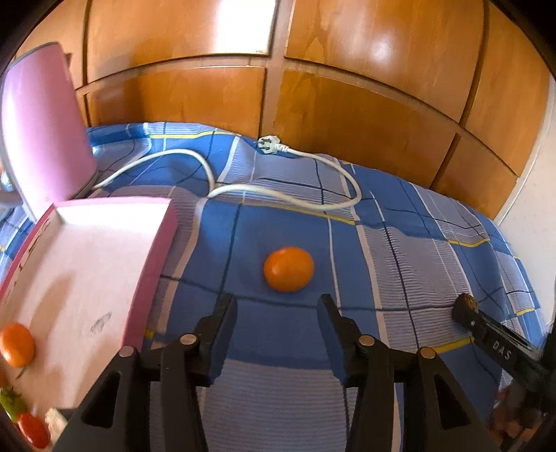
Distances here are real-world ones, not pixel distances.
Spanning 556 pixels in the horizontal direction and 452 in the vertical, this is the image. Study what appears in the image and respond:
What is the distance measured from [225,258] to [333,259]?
0.326 feet

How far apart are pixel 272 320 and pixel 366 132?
0.343 meters

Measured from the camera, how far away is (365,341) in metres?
0.073

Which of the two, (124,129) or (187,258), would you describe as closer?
(187,258)

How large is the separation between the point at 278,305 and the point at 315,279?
4.2 cm

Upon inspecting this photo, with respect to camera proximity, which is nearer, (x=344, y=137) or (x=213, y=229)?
(x=213, y=229)

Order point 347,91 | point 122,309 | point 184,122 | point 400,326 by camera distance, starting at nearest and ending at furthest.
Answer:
1. point 122,309
2. point 400,326
3. point 347,91
4. point 184,122

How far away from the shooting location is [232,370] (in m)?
0.117

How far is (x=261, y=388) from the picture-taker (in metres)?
0.112

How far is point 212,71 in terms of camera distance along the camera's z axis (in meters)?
0.246

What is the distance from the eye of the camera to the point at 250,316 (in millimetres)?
147

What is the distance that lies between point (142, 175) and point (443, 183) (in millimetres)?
592

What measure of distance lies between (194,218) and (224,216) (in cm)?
2.9

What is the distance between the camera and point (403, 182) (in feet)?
1.093

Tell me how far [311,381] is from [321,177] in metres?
0.242

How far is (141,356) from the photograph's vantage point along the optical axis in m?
0.064

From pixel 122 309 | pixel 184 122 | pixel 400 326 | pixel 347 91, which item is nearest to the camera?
pixel 122 309

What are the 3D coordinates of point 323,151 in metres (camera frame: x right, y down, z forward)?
(0.085, -0.161, 0.351)

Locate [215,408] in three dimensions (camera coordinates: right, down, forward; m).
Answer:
(-0.037, 0.102, 0.097)

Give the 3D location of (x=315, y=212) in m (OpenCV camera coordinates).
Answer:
(0.044, -0.032, 0.232)

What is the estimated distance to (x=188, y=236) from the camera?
0.184 m

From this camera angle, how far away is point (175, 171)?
0.247 m

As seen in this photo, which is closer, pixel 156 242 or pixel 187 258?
pixel 156 242
